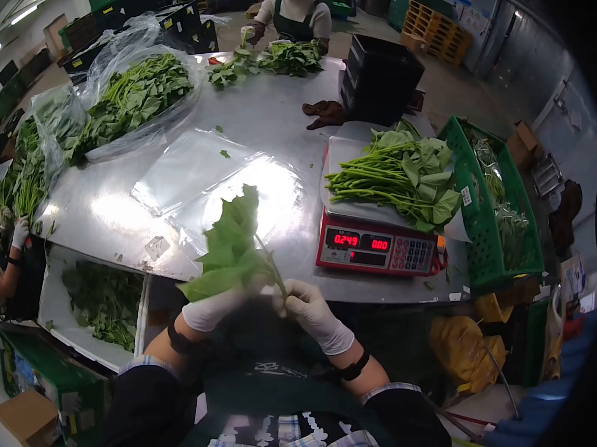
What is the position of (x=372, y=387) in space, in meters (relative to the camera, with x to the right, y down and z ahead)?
(0.157, 0.314, 0.344)

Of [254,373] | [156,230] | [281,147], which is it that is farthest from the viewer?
[281,147]

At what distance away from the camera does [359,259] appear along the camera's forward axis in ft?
1.628

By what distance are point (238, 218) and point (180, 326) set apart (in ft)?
0.654

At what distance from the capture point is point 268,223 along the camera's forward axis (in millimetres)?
548

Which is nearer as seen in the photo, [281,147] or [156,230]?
[156,230]

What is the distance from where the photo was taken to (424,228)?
1.325 ft

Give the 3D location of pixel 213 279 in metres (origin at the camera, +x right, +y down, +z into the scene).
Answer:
(-0.079, 0.054, 0.203)

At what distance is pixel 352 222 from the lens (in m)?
0.473

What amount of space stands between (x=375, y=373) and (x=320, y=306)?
21.1cm

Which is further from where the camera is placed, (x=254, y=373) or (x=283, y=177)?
(x=283, y=177)

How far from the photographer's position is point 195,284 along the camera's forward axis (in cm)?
19.9

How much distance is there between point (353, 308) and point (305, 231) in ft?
1.282

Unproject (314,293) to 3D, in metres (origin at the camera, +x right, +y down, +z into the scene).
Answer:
(0.027, 0.107, 0.343)

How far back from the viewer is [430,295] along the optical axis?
0.517 m

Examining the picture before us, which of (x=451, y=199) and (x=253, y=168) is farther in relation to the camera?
(x=253, y=168)

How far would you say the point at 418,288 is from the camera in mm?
524

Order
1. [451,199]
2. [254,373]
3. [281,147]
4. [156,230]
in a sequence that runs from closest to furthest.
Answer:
[254,373] < [451,199] < [156,230] < [281,147]

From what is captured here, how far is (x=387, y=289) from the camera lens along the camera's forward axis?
1.694ft

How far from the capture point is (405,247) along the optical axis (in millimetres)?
488

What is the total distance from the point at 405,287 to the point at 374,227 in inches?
7.67

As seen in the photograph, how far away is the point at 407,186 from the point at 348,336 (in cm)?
30.9

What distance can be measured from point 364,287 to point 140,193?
0.651 m
